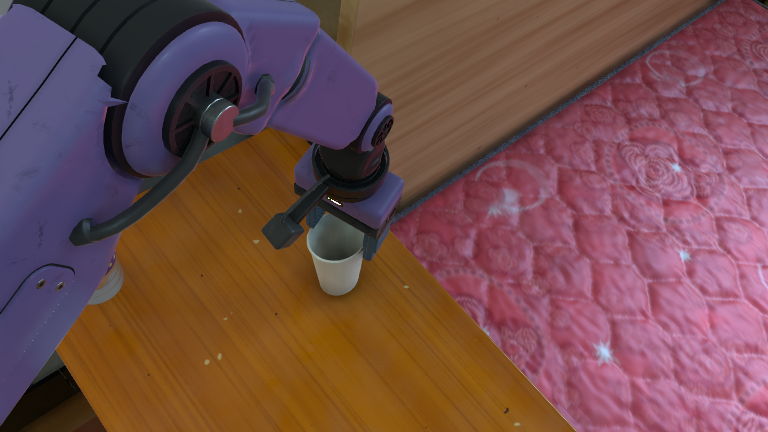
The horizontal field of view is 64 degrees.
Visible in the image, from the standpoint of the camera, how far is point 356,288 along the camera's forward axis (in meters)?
0.759

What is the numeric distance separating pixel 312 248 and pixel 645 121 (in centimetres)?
102.0

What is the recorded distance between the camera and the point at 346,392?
0.688m

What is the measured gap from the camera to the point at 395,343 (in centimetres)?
72.9

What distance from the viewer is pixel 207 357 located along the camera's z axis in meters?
0.684

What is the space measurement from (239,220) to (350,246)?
0.150m

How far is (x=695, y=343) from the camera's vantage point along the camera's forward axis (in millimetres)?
1123

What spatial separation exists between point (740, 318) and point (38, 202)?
1.268 metres

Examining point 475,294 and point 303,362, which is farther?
point 475,294

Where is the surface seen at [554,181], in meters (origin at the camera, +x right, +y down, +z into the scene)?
(0.355, -0.072, 1.282)

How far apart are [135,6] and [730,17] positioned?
6.179ft

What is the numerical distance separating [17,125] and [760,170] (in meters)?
1.542

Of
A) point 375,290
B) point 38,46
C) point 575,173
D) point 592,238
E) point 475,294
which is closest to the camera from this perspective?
point 38,46

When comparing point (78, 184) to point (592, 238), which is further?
point (592, 238)

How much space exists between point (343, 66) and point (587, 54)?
107.8 cm

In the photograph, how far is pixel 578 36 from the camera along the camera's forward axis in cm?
118.1

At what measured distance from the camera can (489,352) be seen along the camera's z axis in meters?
0.742

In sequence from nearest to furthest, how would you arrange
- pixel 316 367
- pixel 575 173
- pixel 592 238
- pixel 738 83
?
pixel 316 367 → pixel 592 238 → pixel 575 173 → pixel 738 83

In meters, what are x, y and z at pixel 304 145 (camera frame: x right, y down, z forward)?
(-0.112, -0.099, 0.865)

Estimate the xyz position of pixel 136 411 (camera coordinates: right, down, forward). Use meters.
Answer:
(-0.258, 0.204, 0.642)

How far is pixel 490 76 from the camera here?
1024 mm

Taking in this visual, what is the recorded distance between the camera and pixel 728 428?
104.7 cm

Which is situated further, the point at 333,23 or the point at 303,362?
the point at 333,23
